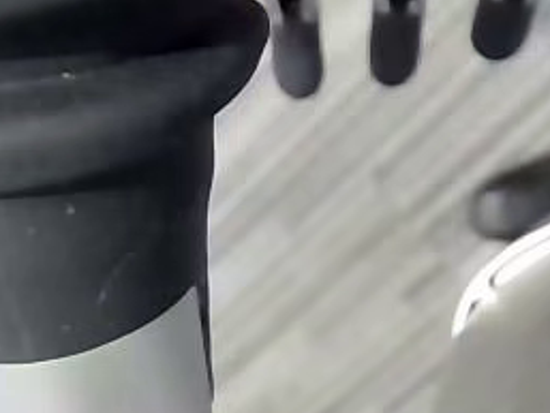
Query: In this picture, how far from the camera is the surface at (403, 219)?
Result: Around 59.6 centimetres.
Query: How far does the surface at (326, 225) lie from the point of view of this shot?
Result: I'd say 63.2 centimetres.
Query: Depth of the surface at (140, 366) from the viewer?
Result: The depth is 7.1 centimetres.
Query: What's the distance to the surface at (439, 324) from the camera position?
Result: The surface at (439, 324) sits about 58.6 centimetres away.
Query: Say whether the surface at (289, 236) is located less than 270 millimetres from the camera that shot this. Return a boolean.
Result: False
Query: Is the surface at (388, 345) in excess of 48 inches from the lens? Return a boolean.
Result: False
